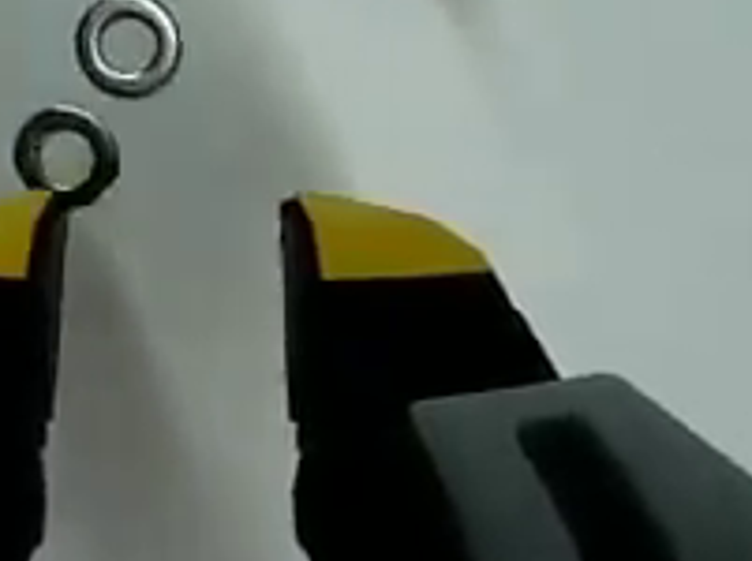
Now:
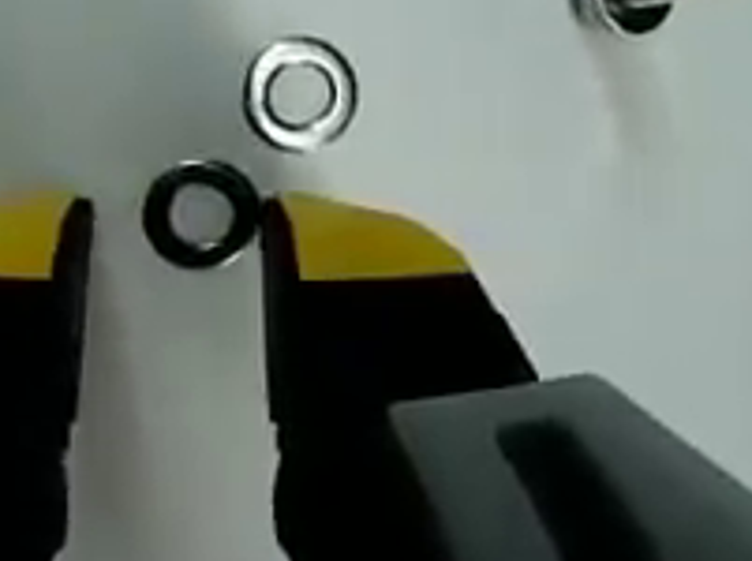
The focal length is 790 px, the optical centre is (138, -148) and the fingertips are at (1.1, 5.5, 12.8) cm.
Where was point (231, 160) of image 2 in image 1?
[80, 109]
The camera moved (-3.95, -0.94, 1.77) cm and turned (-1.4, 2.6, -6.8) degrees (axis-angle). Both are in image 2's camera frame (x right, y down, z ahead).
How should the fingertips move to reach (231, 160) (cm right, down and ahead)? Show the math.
Same point in image 1: (80, 109)
Lens distortion: large, but it mostly cancels out here
Corrected for the turn = (80, 109) rotated by (1.4, -2.6, 6.8) degrees = (16, 78)
Parallax in x = 16 - 231 = -215 px
Pixels from centre = 16 - 138 = -122 px
Depth = (focal length * move right - pixels from centre * move ahead) / parallax = (790 * (-3.95) - (-122) * 1.77) / (-215) = (-3120.5 - (-215.94)) / (-215) = -2904.56 / (-215) = 13.5 cm
Right of the camera ~ 1.7 cm
Down from the camera ~ 5.6 cm
Offset = (right, down, depth) - fingertips = (1.7, 5.6, 13.5) - (1.1, 5.5, 12.8) = (0.6, 0.1, 0.7) cm
Would the fingertips close on that exact spot? maybe
